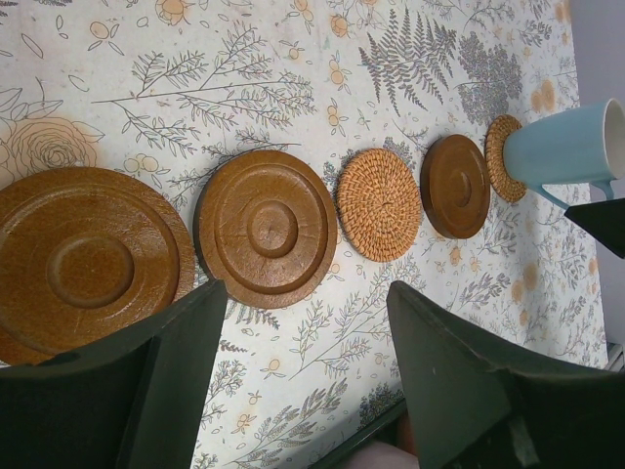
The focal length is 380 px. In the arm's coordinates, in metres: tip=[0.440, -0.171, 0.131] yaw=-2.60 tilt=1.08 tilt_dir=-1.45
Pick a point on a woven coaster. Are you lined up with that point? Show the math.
Woven coaster: pixel (379, 203)
Going straight down, the gripper lands at: (198, 277)
Error right in the picture ≈ 0.155 m
Error up in the picture ≈ 0.061 m
Picture right, in the arm's axes = (cos(yaw), sin(yaw)) = (cos(-2.60), sin(-2.60)) = (-0.857, -0.516)
Picture up, in the arm's axes = (-sin(yaw), cos(yaw)) = (0.516, -0.857)
Move = error right × picture right + error up × picture up = 0.155 × (-0.857, -0.516) + 0.061 × (0.516, -0.857) = (-0.101, -0.132) m
New position = tip + move = (0.440, -0.171) + (-0.101, -0.132) = (0.339, -0.303) m
Distance to move = √((-0.101)² + (-0.132)²) = 0.166 m
Lined up (within 0.02 m)? 0.166 ≥ 0.02, so no
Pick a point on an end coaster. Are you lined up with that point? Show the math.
End coaster: pixel (495, 147)
Going straight down, the gripper lands at: (198, 277)
Error right in the picture ≈ 0.345 m
Error up in the picture ≈ 0.145 m
Picture right, in the arm's axes = (cos(yaw), sin(yaw)) = (cos(-2.60), sin(-2.60)) = (-0.857, -0.516)
Picture up, in the arm's axes = (-sin(yaw), cos(yaw)) = (0.516, -0.857)
Move = error right × picture right + error up × picture up = 0.345 × (-0.857, -0.516) + 0.145 × (0.516, -0.857) = (-0.221, -0.302) m
New position = tip + move = (0.440, -0.171) + (-0.221, -0.302) = (0.219, -0.473) m
Distance to move = √((-0.221)² + (-0.302)²) = 0.374 m
Lined up (within 0.02 m)? 0.374 ≥ 0.02, so no
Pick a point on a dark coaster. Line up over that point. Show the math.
Dark coaster: pixel (456, 186)
Going straight down, the gripper lands at: (198, 277)
Error right in the picture ≈ 0.268 m
Error up in the picture ≈ 0.090 m
Picture right, in the arm's axes = (cos(yaw), sin(yaw)) = (cos(-2.60), sin(-2.60)) = (-0.857, -0.516)
Picture up, in the arm's axes = (-sin(yaw), cos(yaw)) = (0.516, -0.857)
Move = error right × picture right + error up × picture up = 0.268 × (-0.857, -0.516) + 0.090 × (0.516, -0.857) = (-0.183, -0.215) m
New position = tip + move = (0.440, -0.171) + (-0.183, -0.215) = (0.257, -0.386) m
Distance to move = √((-0.183)² + (-0.215)²) = 0.282 m
Lined up already (within 0.02 m)? 0.282 ≥ 0.02, so no
